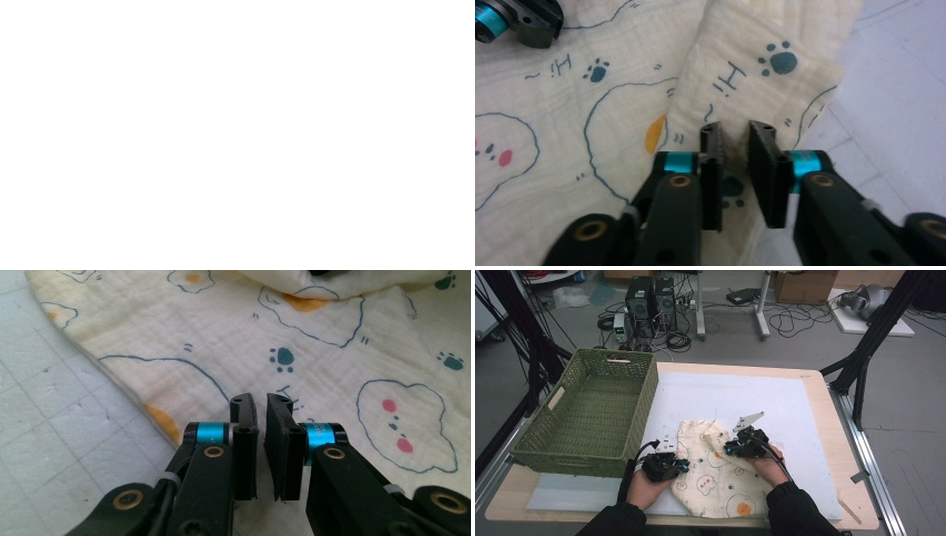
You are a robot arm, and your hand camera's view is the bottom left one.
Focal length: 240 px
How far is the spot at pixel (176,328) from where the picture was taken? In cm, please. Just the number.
13.7

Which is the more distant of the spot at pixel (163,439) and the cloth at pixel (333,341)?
cloth at pixel (333,341)

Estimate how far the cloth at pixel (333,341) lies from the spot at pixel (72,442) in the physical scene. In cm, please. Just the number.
15.1

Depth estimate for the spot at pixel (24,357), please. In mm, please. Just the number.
115

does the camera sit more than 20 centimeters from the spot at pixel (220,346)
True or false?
False.

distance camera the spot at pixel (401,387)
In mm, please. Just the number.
144

